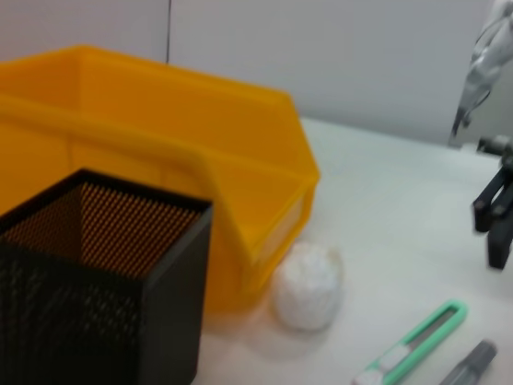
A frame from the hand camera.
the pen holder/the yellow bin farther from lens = the yellow bin
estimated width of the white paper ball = 0.045 m
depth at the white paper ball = 0.341 m
